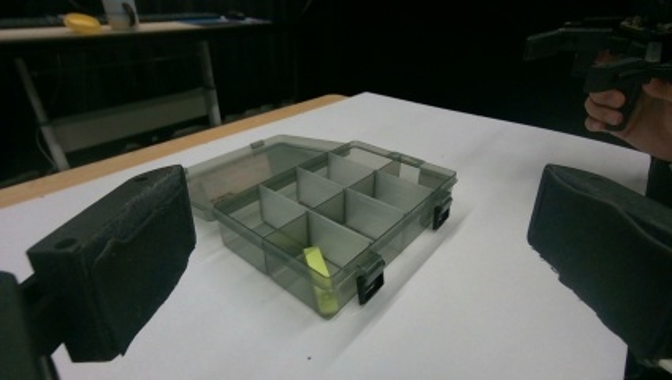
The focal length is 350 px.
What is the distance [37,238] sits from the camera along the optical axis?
0.998 feet

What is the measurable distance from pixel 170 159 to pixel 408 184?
31.8cm

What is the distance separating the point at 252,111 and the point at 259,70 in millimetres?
319

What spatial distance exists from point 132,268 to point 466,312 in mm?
233

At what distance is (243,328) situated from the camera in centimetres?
22.8

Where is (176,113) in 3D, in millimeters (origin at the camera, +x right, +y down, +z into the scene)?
(-859, -416, 1845)

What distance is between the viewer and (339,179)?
0.380 metres

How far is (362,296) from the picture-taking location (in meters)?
0.238

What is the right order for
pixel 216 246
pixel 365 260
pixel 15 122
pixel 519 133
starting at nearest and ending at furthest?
pixel 365 260 → pixel 216 246 → pixel 519 133 → pixel 15 122

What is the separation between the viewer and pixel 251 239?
0.834 feet

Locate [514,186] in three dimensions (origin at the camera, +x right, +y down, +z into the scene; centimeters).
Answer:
(21.0, -0.5, 40.5)

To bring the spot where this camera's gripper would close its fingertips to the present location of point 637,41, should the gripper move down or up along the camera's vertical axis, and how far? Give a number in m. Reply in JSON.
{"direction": "up", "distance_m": 0.142}

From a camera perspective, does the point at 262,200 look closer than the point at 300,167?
Yes

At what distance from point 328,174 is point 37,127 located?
1703 mm

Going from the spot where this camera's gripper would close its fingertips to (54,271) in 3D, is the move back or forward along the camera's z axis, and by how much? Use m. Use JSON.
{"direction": "back", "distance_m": 0.059}

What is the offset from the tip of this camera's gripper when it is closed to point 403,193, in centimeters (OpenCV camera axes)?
(5.5, 0.2, 22.1)

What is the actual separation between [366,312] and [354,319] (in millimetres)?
11

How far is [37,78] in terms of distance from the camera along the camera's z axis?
59.64 inches

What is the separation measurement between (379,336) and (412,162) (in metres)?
0.200

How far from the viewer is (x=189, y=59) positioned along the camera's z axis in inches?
82.58

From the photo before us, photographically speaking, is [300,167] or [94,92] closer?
[300,167]

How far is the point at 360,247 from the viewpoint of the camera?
0.829 ft

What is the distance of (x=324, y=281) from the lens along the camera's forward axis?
215 millimetres

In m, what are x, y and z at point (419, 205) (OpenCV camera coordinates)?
(0.069, 0.012, 0.286)

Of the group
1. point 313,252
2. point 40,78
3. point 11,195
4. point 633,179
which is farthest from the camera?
point 40,78

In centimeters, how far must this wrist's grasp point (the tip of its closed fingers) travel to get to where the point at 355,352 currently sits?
14.3

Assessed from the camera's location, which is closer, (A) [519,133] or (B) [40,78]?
(A) [519,133]
